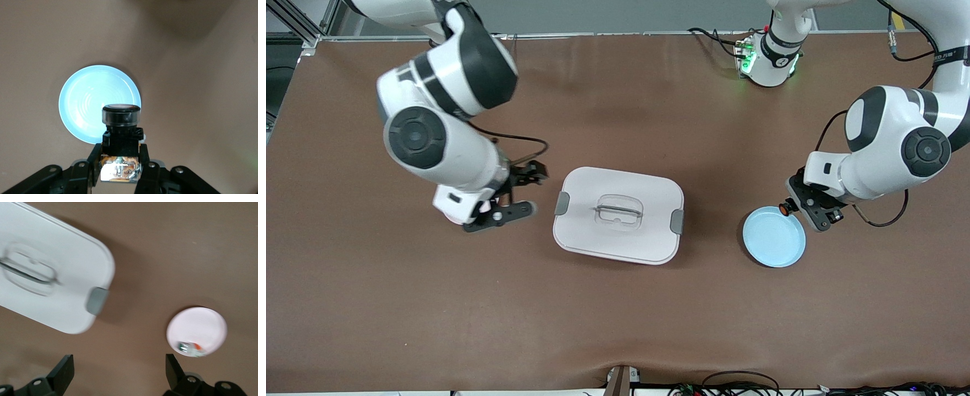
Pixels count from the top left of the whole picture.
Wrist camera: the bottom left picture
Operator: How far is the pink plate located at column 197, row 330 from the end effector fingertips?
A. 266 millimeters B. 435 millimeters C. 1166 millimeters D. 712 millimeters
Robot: B.
